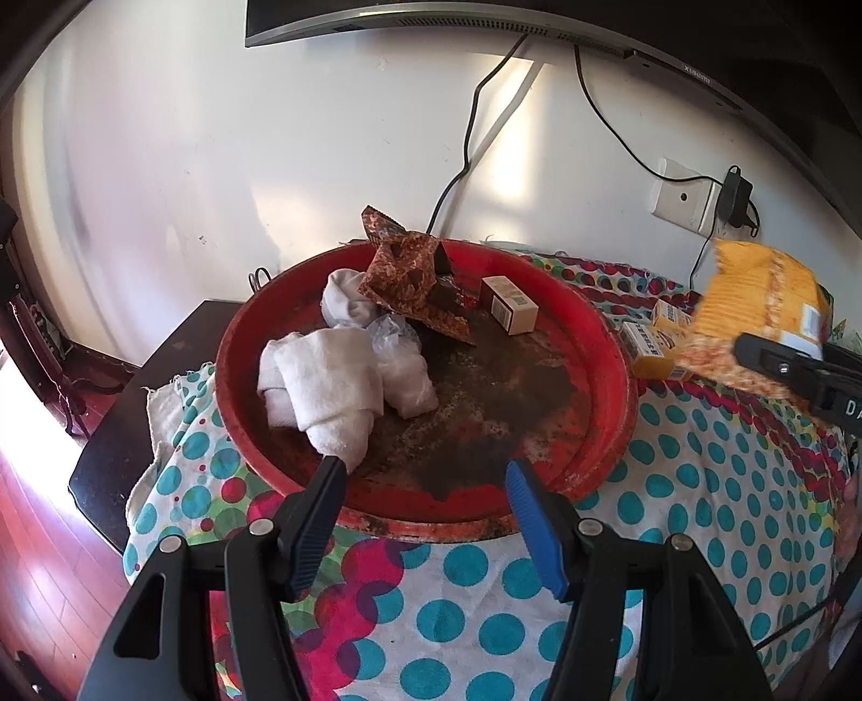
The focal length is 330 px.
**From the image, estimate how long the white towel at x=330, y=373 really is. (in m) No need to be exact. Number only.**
0.08

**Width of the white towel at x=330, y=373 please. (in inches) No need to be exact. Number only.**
2

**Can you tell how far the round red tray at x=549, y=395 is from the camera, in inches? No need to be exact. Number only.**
10

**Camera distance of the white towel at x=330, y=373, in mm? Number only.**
168

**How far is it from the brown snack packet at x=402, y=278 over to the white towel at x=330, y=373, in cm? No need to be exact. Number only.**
10

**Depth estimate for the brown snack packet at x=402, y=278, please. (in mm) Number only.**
228

